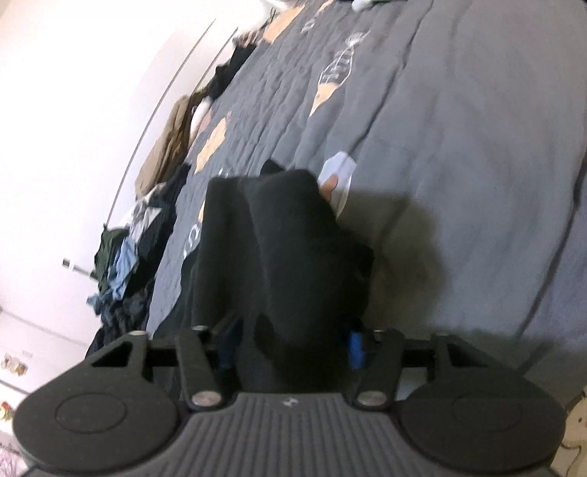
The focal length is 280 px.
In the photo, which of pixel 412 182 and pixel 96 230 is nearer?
pixel 412 182

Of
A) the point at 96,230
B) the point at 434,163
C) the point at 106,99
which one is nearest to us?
the point at 434,163

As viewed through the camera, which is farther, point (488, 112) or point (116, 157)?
point (116, 157)

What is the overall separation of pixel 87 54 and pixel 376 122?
2.07m

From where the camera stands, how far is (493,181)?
0.12 meters

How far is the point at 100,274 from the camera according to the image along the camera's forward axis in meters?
0.99

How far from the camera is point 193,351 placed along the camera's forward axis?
0.256ft

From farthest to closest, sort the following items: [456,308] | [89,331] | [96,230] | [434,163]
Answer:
[89,331], [96,230], [434,163], [456,308]

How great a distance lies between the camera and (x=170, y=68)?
1.44 metres

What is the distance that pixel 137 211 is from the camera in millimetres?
938

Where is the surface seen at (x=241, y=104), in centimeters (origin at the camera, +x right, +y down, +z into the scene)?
(-14.0, -36.9, 70.9)

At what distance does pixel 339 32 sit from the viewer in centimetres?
34.8

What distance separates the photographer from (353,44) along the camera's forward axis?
290mm

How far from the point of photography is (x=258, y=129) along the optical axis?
0.48 m

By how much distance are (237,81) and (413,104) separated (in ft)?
3.29

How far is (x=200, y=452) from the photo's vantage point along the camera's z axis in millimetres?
38

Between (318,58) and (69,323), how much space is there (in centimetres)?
274.2

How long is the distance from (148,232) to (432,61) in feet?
3.01

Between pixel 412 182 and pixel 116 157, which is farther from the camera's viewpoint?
pixel 116 157

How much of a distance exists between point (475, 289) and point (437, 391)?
0.08 meters

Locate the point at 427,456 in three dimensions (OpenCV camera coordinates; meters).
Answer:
(0.024, 0.039, 0.035)

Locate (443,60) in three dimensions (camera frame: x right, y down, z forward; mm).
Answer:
(113, -134, 158)

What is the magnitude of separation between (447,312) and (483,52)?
17.4 cm
